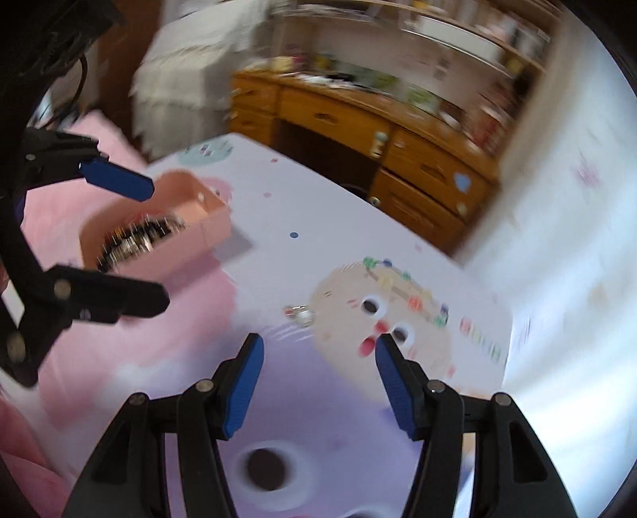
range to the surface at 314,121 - 76.0 centimetres.
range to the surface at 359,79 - 98.0 centimetres.
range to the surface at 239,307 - 22.9 centimetres.
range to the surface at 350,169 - 121.1 centimetres.
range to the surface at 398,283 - 28.8 centimetres.
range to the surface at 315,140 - 105.4 centimetres.
